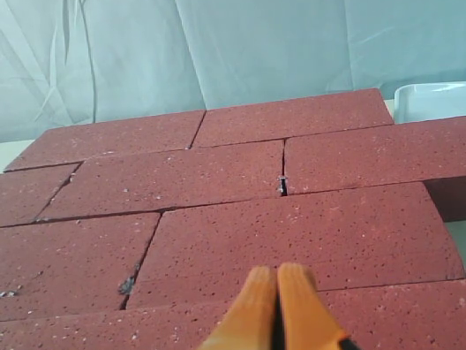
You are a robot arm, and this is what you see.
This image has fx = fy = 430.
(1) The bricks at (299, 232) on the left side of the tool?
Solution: nope
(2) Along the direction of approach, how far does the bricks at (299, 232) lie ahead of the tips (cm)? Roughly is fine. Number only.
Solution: 22
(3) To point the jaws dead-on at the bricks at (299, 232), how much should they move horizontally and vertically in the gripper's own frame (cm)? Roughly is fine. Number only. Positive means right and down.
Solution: 2, 9
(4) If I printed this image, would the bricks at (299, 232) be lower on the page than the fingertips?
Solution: nope
